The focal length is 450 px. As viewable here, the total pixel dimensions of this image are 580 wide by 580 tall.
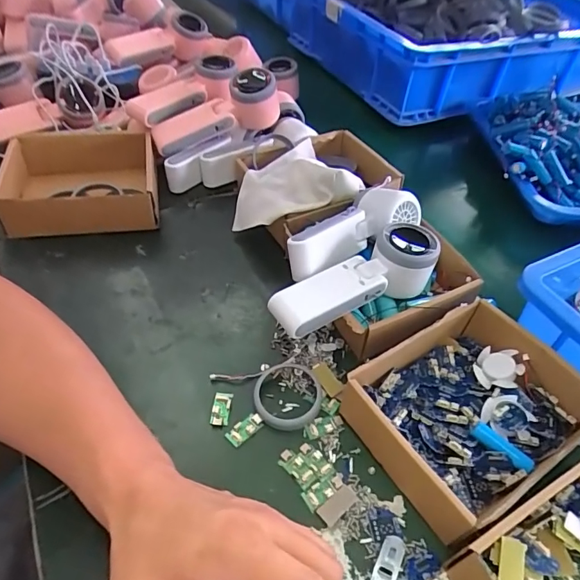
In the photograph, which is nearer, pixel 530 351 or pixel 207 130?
pixel 530 351

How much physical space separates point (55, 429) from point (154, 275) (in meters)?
0.23

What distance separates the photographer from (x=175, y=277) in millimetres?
497

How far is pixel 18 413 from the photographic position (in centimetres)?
31.3

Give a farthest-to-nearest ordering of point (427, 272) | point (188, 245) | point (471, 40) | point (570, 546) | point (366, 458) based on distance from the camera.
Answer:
point (471, 40) > point (188, 245) > point (427, 272) > point (366, 458) > point (570, 546)

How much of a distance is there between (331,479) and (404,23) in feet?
2.34

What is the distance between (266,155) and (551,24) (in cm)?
52.1

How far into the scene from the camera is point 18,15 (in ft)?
2.70

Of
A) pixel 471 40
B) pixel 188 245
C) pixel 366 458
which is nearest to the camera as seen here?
pixel 366 458

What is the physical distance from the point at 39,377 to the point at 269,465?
181mm

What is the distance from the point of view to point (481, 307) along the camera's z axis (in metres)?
0.42

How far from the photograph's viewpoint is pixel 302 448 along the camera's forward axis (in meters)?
0.36

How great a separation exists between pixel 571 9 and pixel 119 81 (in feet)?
2.65

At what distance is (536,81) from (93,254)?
0.80m

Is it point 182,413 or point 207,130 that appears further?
point 207,130

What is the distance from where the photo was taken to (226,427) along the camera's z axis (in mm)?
367

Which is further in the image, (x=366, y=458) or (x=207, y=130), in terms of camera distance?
(x=207, y=130)

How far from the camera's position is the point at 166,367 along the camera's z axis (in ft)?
1.34

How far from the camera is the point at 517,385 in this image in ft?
1.26

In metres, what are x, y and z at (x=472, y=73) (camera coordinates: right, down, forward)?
(0.289, -0.343, 0.716)

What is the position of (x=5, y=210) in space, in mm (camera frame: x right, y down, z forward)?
(-294, -81, 474)

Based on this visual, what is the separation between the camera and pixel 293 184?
0.52m

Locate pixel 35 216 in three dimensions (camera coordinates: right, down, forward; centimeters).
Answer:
(-26.9, -7.7, 48.6)
